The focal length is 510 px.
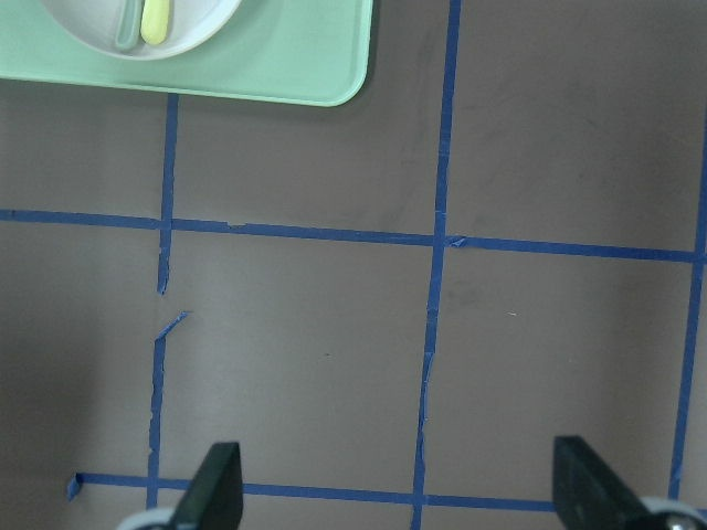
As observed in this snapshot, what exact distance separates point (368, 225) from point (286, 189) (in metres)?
0.08

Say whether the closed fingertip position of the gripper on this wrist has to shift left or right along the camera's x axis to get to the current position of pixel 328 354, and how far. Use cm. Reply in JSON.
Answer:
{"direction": "left", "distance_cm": 3.6}

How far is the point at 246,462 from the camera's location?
1.535 ft

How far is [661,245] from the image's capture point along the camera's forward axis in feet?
1.51

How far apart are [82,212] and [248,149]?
0.16 meters

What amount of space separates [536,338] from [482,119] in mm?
202

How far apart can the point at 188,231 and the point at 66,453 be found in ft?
0.76

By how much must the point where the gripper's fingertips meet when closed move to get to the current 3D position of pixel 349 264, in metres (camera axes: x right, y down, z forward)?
(-0.017, -0.060, 0.299)

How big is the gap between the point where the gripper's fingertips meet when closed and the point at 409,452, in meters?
0.33

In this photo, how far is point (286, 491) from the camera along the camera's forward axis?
1.542 feet

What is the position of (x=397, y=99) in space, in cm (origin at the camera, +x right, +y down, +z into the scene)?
(3.7, -14.7, 45.2)

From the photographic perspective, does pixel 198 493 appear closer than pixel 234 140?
Yes

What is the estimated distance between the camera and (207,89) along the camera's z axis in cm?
44.9

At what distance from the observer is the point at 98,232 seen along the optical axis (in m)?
0.46

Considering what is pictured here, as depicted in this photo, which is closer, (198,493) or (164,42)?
(198,493)

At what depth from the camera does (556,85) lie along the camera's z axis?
0.45 meters

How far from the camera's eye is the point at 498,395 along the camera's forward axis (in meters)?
0.47

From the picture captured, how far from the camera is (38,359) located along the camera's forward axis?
0.46 m

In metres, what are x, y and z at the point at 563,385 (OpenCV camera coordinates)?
(0.190, 0.108, 0.466)

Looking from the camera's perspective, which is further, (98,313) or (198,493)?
(98,313)

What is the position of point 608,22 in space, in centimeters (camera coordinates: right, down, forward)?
(22.3, -21.5, 44.9)

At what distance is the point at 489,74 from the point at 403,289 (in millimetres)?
205

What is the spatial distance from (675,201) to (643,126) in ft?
0.24

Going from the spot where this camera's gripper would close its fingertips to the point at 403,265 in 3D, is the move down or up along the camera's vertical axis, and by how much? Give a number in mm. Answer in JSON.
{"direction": "up", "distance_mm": 59}

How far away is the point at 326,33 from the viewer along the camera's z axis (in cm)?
44.7
